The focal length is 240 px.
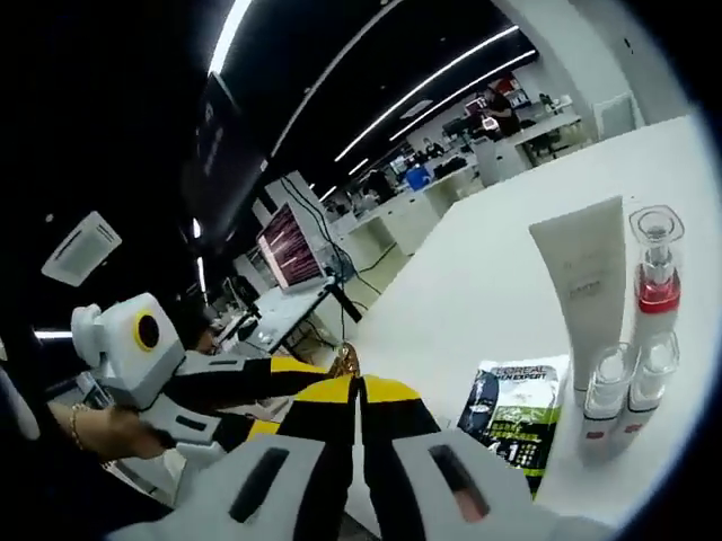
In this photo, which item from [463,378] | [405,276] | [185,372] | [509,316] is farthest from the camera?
[405,276]

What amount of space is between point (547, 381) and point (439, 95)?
19.736 ft

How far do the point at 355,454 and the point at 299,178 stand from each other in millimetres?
5245

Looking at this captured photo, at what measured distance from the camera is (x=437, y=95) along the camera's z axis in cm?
417.9

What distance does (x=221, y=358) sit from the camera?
170 mm

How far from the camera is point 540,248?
103 mm

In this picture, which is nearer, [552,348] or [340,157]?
[552,348]

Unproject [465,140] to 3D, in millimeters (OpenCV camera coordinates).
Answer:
(2347, -2870, 4258)

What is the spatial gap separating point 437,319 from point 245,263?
4562mm

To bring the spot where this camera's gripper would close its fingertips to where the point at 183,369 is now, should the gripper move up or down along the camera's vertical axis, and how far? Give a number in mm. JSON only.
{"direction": "down", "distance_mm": 23}

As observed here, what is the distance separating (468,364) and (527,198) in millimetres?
581

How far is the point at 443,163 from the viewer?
7.906ft

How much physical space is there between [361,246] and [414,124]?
3.529 meters

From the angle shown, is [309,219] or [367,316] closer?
[367,316]

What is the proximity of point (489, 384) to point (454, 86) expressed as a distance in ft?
19.645

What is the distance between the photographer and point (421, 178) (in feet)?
8.711

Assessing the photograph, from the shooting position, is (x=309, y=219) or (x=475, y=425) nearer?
(x=475, y=425)

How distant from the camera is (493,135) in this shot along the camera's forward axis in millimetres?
3165

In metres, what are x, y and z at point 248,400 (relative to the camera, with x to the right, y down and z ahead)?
(-0.088, 0.104, 0.157)

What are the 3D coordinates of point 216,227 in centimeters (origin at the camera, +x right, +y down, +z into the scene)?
(-50.9, -16.0, 74.0)

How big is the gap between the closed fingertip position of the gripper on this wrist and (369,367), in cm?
32.7

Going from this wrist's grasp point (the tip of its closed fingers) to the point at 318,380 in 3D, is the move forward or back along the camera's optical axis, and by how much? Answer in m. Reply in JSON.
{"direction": "forward", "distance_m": 0.038}

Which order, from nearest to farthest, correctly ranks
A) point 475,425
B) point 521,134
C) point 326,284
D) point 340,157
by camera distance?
point 475,425, point 326,284, point 521,134, point 340,157

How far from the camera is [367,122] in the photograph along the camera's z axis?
4545mm

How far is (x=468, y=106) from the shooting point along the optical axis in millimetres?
3711

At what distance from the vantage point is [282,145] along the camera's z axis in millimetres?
3805

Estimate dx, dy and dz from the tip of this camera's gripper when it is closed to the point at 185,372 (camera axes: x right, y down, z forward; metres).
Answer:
(-0.147, 0.024, 0.012)
